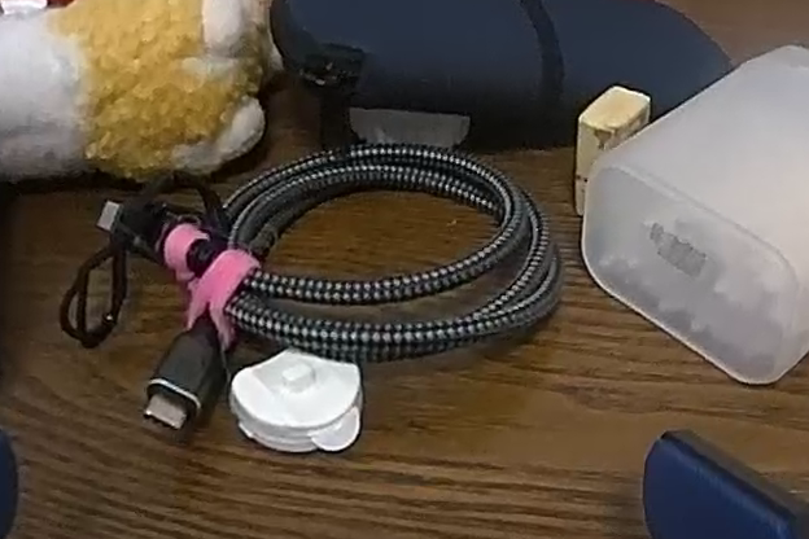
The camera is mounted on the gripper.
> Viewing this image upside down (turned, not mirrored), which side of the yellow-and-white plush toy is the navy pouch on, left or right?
left
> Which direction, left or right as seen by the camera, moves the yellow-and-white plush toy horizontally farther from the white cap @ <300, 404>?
left
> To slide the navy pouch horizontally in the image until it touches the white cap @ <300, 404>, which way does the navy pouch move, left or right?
left
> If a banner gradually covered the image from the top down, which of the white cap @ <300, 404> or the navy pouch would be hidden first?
the navy pouch
